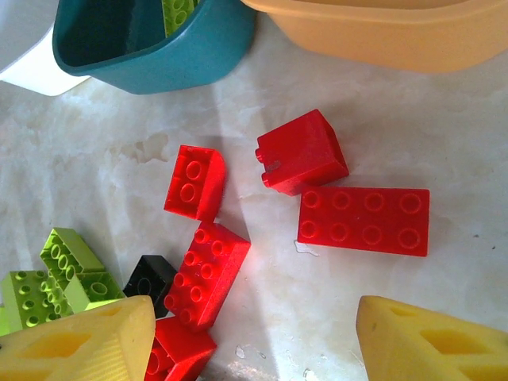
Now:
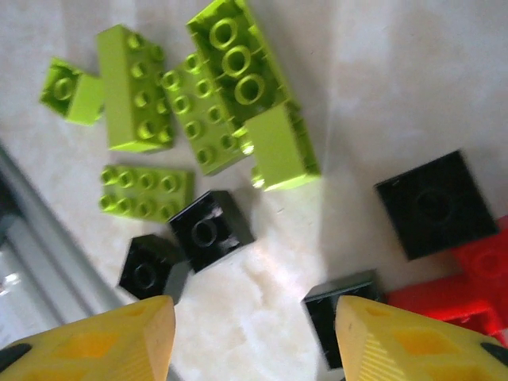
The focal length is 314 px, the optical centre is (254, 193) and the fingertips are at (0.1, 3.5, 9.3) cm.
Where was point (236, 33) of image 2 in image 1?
[60, 249]
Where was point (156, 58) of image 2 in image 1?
[39, 277]
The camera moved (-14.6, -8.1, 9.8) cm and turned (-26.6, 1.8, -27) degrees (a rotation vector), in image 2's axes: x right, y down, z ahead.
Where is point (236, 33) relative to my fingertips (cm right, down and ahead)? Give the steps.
Match in image 1: (60, 249)
Lens distortion: small
Corrected for the turn = (60, 249) rotated by (26.6, -1.8, 27) degrees = (58, -6)
Disparity in x = 58 − 236 = -178 px
Pixels from centre = 58 − 254 = -196 px
Depth = (focal length × move right − pixels from centre × move ahead) ÷ disparity = (314 × (-14.6) − (-196) × 9.8) ÷ (-178) = (-4584.4 − (-1920.8)) ÷ (-178) = -2663.6 ÷ (-178) = 15.0 cm
Right of the camera = (x − centre x) × depth ÷ focal length = (236 − 254) × 15.0 ÷ 314 = -0.9 cm
Down from the camera = (y − centre y) × depth ÷ focal length = (33 − 193) × 15.0 ÷ 314 = -7.6 cm
From the fingertips = (right, down, depth) − fingertips = (-0.9, -7.6, 15.0) − (0.1, 3.5, 9.3) = (-1.0, -11.1, 5.7) cm
If I closed now, would that point be between the fingertips? no
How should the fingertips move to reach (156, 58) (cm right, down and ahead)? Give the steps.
Match in image 1: (39, 277)
Lens distortion: small
Corrected for the turn = (39, 277) rotated by (26.6, -1.8, 27) degrees = (30, 14)
Disparity in x = 30 − 156 = -126 px
Pixels from centre = 30 − 254 = -224 px
Depth = (focal length × move right − pixels from centre × move ahead) ÷ disparity = (314 × (-14.6) − (-224) × 9.8) ÷ (-126) = (-4584.4 − (-2195.2)) ÷ (-126) = -2389.2 ÷ (-126) = 19.0 cm
Right of the camera ≈ -5.9 cm
Down from the camera ≈ -8.3 cm
From the fingertips = (right, down, depth) − fingertips = (-5.9, -8.3, 19.0) − (0.1, 3.5, 9.3) = (-6.0, -11.8, 9.7) cm
If I closed now, would that point be between the fingertips? no
